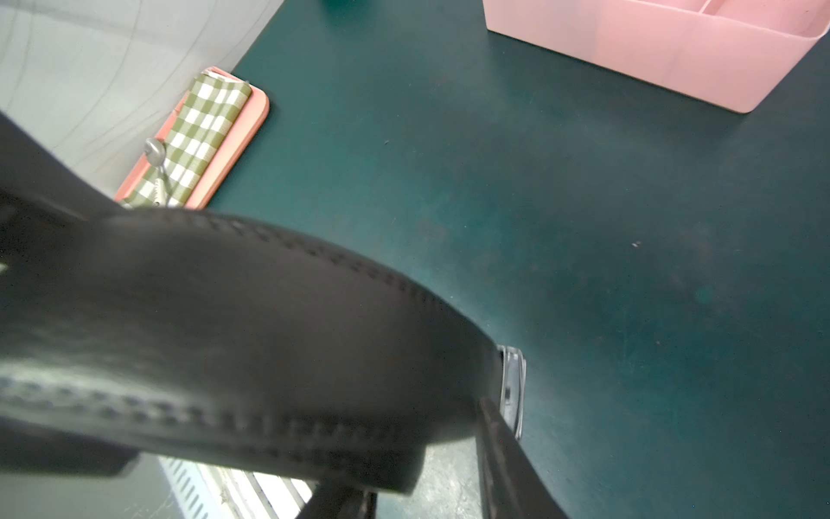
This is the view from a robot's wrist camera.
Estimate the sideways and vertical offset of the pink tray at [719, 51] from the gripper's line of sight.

Right 0.253 meters; up 0.122 meters.

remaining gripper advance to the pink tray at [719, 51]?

About 0.232 meters.

